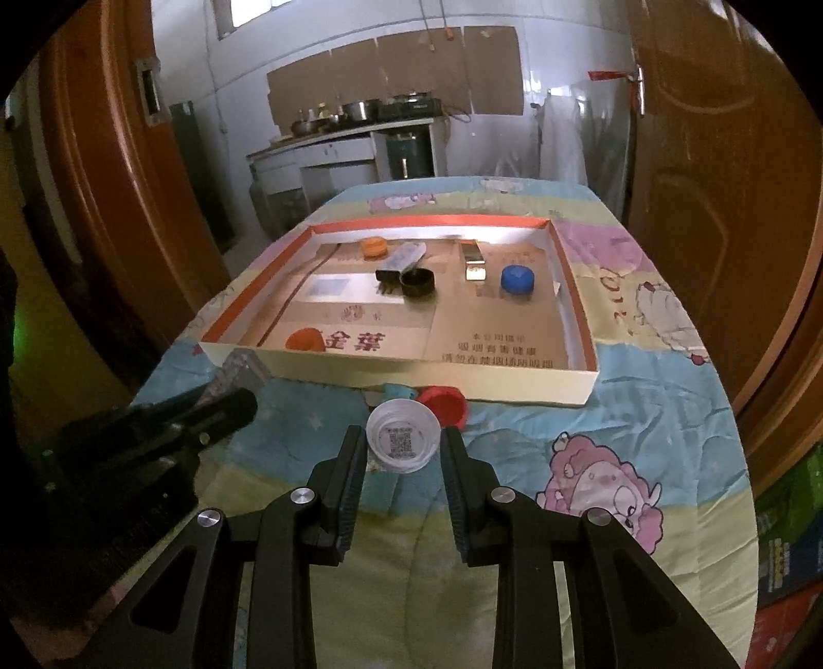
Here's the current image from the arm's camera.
Measured across, the white cap at (401, 430) comes to 2.9 cm.
The Euclidean distance from the shallow orange-rimmed cardboard tray at (564, 380) to the blue cap at (515, 279) measures 12.1 cm.
